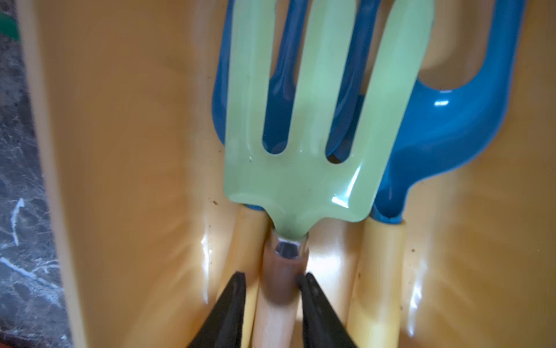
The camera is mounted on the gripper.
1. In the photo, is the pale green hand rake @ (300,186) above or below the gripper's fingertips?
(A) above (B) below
A
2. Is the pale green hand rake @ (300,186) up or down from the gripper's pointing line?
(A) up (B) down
A
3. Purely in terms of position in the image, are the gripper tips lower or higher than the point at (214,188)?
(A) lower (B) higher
A
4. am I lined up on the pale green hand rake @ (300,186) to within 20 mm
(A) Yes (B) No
B
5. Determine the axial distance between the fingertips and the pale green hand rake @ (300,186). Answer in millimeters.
16 mm
